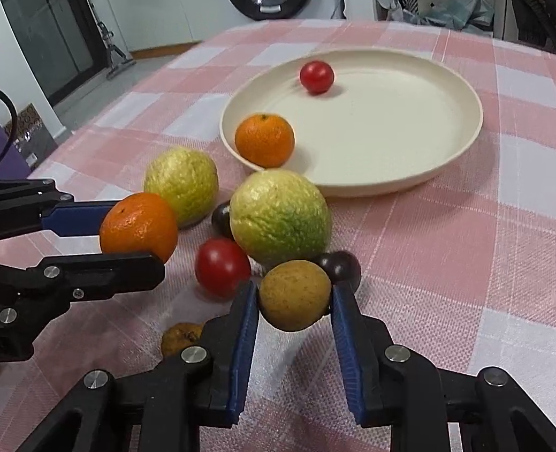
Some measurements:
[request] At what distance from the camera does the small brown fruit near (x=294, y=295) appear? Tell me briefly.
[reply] The small brown fruit near (x=294, y=295) appears at a camera distance of 11.3 centimetres.
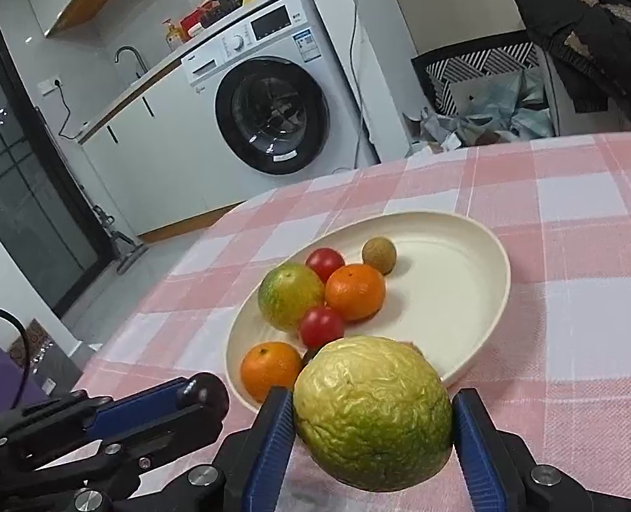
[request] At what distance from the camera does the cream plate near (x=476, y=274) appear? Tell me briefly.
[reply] The cream plate near (x=476, y=274) appears at a camera distance of 24.9 centimetres.
